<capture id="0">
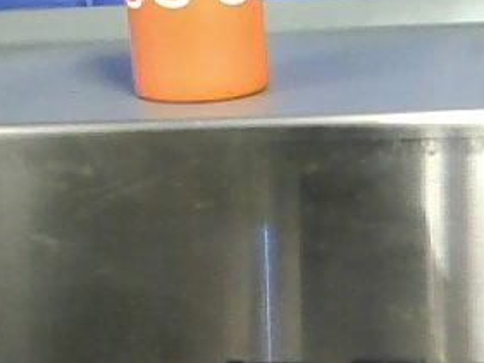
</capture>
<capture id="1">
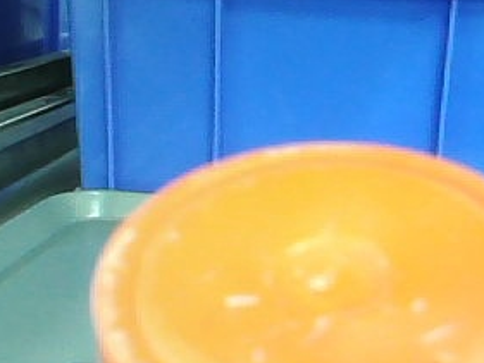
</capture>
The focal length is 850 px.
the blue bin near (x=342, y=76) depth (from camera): 51.1 cm
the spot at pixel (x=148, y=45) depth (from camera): 52.5 cm
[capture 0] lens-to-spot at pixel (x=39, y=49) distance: 43.4 cm
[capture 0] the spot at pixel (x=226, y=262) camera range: 20.0 cm
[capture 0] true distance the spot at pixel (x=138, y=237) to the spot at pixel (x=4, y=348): 4.9 cm
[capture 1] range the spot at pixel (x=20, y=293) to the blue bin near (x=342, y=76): 22.0 cm
